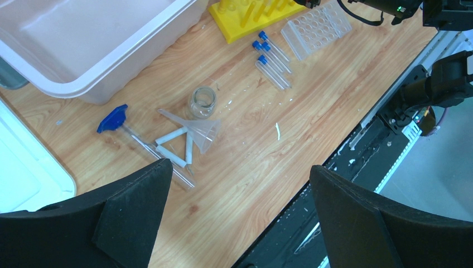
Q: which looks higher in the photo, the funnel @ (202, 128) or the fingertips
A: In the photo, the funnel @ (202, 128) appears higher than the fingertips.
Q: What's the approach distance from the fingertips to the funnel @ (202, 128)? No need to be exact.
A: 17 cm more.
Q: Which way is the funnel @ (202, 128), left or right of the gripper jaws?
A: Looks like left.
